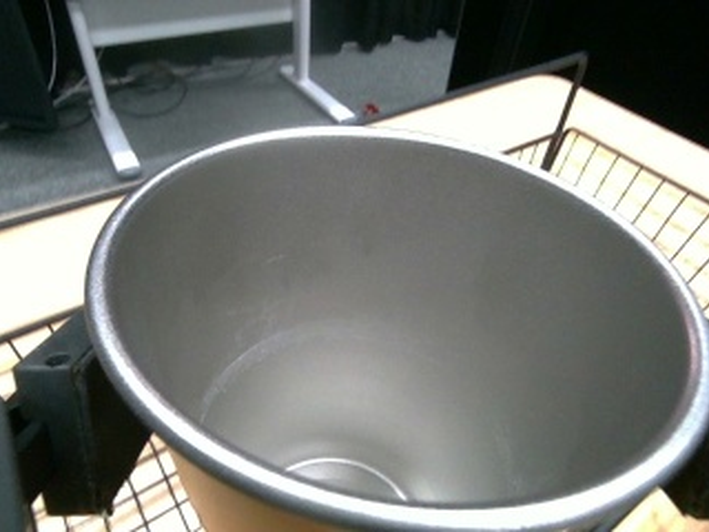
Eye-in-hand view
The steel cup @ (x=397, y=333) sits 11.7 cm from the camera.
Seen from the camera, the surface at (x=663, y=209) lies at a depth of 37.8 cm.
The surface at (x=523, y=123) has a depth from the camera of 45.3 cm.
